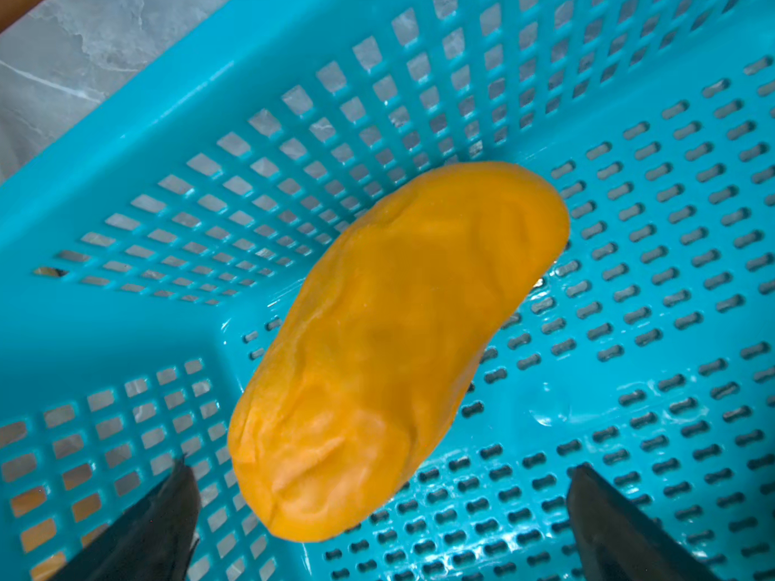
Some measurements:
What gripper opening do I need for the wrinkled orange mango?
approximately 0.067 metres

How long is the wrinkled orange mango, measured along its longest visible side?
approximately 0.143 metres

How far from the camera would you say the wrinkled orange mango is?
approximately 0.119 metres

